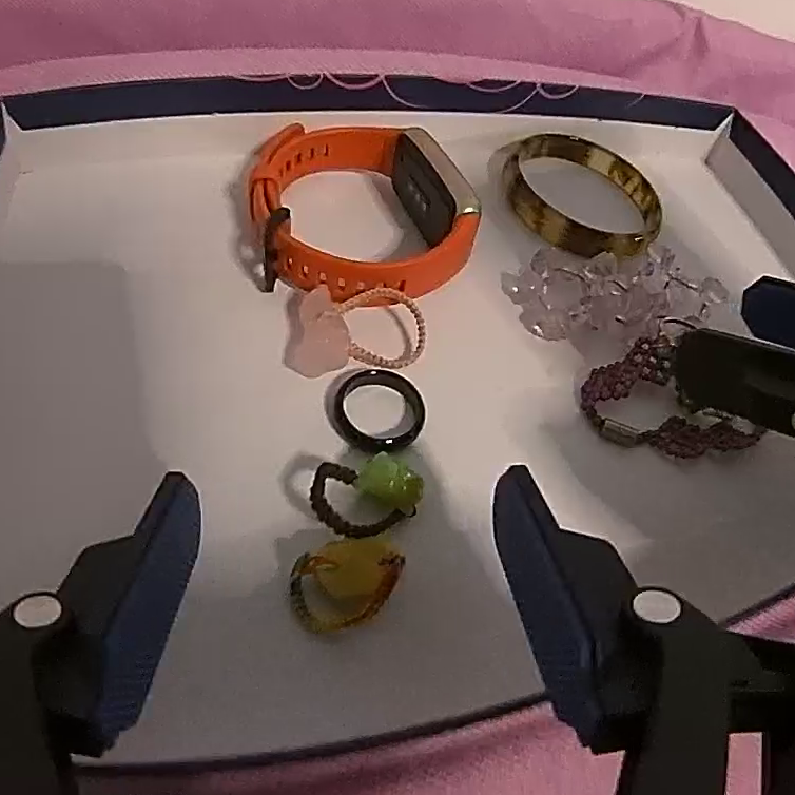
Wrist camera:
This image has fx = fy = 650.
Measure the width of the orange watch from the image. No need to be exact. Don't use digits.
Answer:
Sixty-three millimetres
